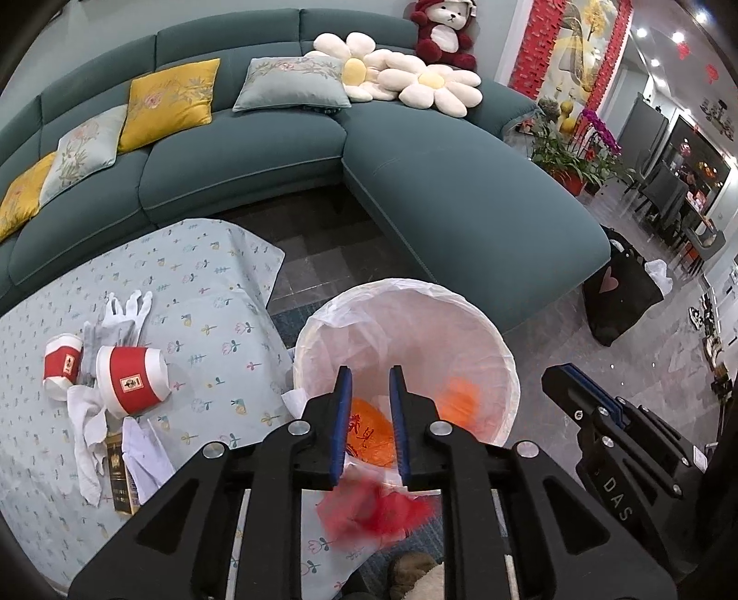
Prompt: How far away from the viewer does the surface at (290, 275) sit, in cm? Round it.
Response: 92 cm from the camera.

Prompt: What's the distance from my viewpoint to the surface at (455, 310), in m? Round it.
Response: Close to 0.35 m.

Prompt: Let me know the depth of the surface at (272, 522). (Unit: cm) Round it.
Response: Estimated at 4 cm.

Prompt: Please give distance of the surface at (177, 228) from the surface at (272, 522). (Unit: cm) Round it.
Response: I'd say 50 cm.

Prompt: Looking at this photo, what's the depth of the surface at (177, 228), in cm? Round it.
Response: About 40 cm.

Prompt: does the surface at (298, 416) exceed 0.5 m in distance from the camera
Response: nope

